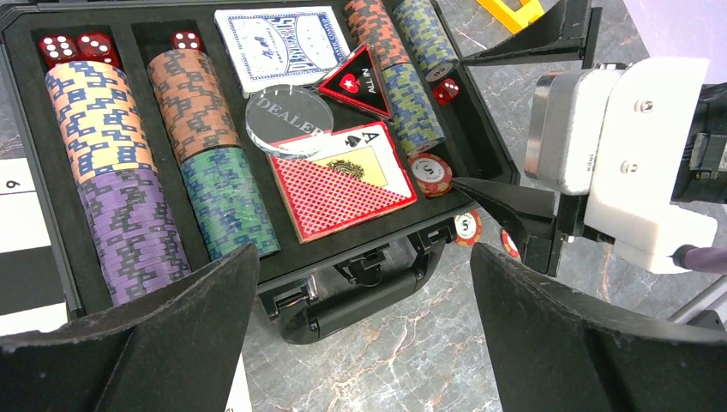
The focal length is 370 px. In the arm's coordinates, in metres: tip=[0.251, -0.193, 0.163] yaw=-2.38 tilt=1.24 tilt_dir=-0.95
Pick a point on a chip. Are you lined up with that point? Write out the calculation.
Chip: pixel (468, 225)
Where the gripper would land, going straight down: (306, 282)
Error right in the picture ≈ 0.170 m
Error up in the picture ≈ 0.068 m
Picture right, in the arm's axes = (cos(yaw), sin(yaw)) = (cos(-2.38), sin(-2.38)) = (-0.724, -0.690)
Picture up, in the arm's axes = (-sin(yaw), cos(yaw)) = (0.690, -0.724)
Move = error right × picture right + error up × picture up = 0.170 × (-0.724, -0.690) + 0.068 × (0.690, -0.724) = (-0.076, -0.167) m
Target = tip + move = (0.251, -0.193) + (-0.076, -0.167) = (0.175, -0.360) m
Distance to move = √((-0.076)² + (-0.167)²) = 0.183 m
Lined up (within 0.02 m)? 0.183 ≥ 0.02, so no
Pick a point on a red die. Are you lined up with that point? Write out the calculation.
Red die: pixel (59, 49)
Where the gripper would land, going straight down: (306, 282)
Error right in the picture ≈ -0.155 m
Error up in the picture ≈ 0.130 m
Picture right, in the arm's axes = (cos(yaw), sin(yaw)) = (cos(-2.38), sin(-2.38)) = (-0.724, -0.690)
Picture up, in the arm's axes = (-sin(yaw), cos(yaw)) = (0.690, -0.724)
Move = error right × picture right + error up × picture up = -0.155 × (-0.724, -0.690) + 0.130 × (0.690, -0.724) = (0.202, 0.013) m
Target = tip + move = (0.251, -0.193) + (0.202, 0.013) = (0.453, -0.180) m
Distance to move = √(0.202² + 0.013²) = 0.202 m
Lined up (within 0.02 m)? 0.202 ≥ 0.02, so no
